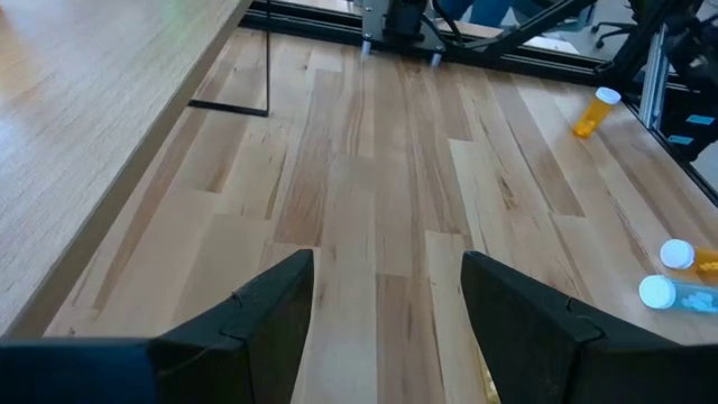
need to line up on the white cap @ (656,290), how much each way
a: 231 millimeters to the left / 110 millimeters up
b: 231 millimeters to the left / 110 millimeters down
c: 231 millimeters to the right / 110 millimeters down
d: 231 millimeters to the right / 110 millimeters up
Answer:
c
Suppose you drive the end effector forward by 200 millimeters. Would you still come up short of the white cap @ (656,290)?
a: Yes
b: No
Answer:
b
